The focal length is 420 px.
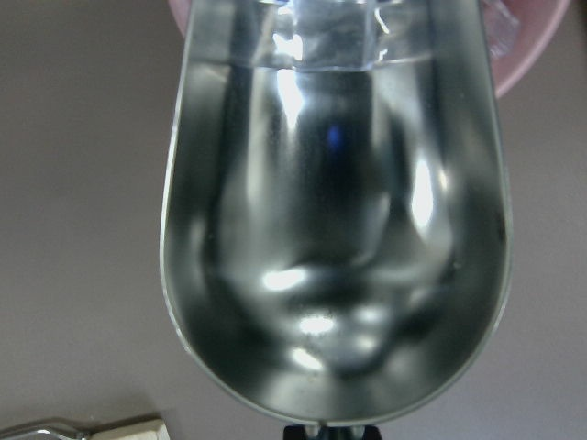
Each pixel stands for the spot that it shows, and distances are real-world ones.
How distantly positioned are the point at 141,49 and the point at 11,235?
0.173 meters

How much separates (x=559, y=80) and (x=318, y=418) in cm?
29.4

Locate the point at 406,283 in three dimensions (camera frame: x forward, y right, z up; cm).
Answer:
(13.8, 3.6, -2.1)

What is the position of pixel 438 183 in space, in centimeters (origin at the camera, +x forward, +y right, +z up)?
(14.8, 5.0, 1.2)

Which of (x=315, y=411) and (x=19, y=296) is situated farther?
(x=19, y=296)

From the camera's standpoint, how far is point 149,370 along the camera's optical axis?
0.336m

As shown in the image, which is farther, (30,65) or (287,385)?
(30,65)

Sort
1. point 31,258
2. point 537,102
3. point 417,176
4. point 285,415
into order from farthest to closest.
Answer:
point 31,258 → point 537,102 → point 417,176 → point 285,415

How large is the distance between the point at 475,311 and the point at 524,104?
233mm

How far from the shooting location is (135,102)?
306 millimetres

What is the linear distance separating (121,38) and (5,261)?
0.191 meters

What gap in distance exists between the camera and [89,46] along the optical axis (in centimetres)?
30.2

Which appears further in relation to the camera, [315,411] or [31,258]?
[31,258]

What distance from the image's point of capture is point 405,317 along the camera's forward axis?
13.4cm

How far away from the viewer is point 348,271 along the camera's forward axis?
0.144 metres

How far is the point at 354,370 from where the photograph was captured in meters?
0.131

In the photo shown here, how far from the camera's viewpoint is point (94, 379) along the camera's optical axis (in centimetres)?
33.8

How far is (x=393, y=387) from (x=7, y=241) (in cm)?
32.0

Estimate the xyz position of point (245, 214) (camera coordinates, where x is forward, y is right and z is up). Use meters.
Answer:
(0.152, -0.018, 0.001)

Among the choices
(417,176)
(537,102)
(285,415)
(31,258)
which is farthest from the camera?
(31,258)

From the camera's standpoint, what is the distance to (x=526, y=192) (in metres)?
0.308

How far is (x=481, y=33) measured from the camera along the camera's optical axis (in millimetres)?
158

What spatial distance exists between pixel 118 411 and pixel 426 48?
343 millimetres
